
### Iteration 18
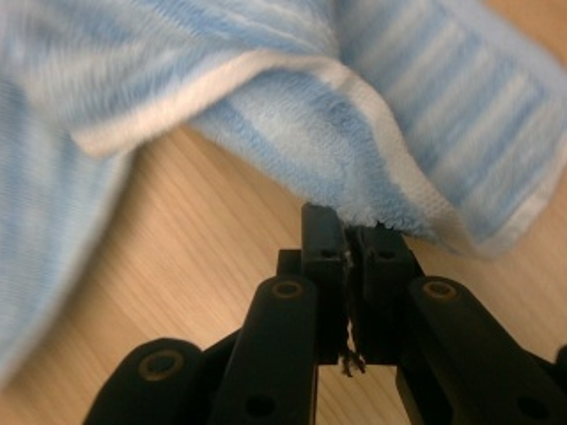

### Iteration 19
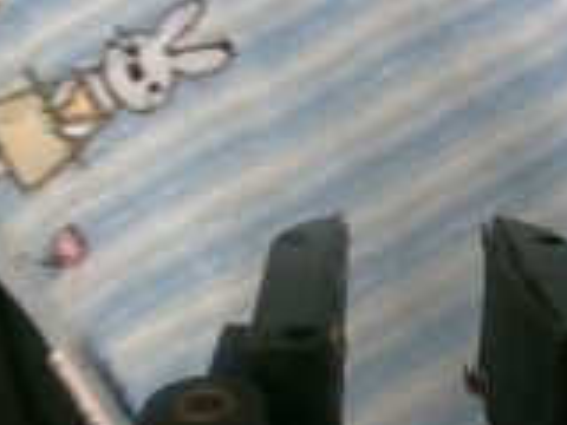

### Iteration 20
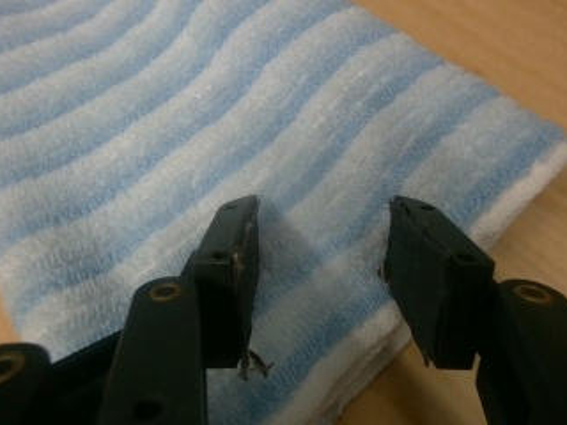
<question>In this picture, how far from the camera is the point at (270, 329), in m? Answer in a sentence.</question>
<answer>Its depth is about 0.092 metres.</answer>
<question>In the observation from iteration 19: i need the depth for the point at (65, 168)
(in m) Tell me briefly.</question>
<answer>Maybe 0.175 metres.</answer>
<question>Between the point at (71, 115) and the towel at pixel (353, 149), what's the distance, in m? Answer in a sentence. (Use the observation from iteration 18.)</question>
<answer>My estimate is 0.115 metres.</answer>
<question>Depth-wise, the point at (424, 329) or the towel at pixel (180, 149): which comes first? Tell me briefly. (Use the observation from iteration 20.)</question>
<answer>The point at (424, 329), by the look of it.</answer>
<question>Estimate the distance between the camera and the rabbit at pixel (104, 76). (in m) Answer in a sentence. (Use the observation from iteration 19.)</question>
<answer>The rabbit at pixel (104, 76) sits about 0.178 metres away.</answer>
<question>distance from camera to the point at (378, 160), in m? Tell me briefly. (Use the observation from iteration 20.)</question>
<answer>0.105 metres.</answer>
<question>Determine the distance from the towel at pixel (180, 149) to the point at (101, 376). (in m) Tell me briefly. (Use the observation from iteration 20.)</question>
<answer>Looks like 0.075 metres.</answer>
